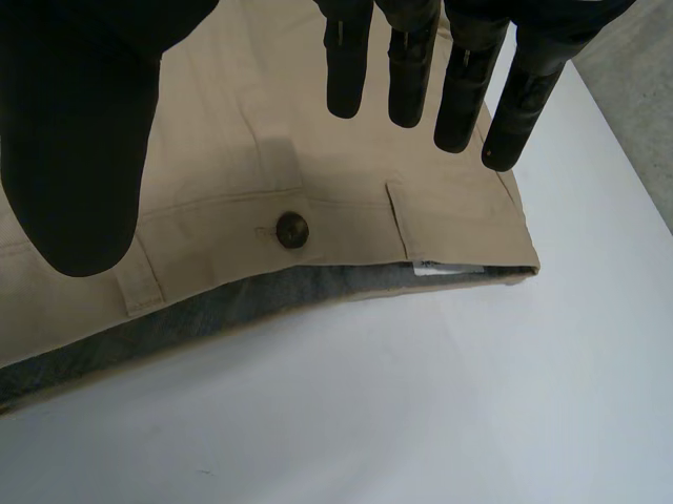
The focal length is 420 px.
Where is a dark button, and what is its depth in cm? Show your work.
Pixel: (290, 228)
Opposite edges: (292, 212), (292, 248)
Apparent size = 248 - 212 = 36 px
Real size ~ 1.8 cm
Depth = focal length * real size / apparent size = 420 * 1.8 / 36 = 21.0 cm
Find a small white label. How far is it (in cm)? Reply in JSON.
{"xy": [424, 268], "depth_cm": 27.0}
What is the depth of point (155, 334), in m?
0.17
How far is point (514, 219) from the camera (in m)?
0.33
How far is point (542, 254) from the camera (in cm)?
36.7
